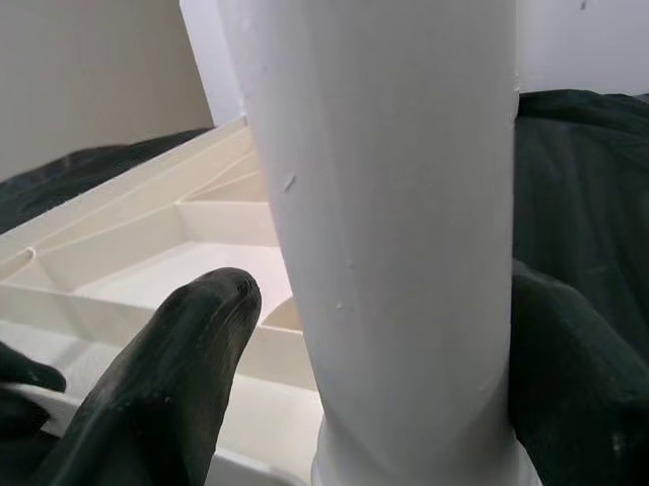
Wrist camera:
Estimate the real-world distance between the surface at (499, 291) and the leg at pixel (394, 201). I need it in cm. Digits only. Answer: 2.3
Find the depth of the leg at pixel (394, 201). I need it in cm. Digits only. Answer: 5.3
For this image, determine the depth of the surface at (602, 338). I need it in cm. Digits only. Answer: 6.1
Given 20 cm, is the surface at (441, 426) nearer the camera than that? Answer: yes
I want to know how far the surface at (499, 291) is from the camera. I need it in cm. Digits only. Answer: 6.1
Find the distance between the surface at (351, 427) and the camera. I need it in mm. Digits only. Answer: 72
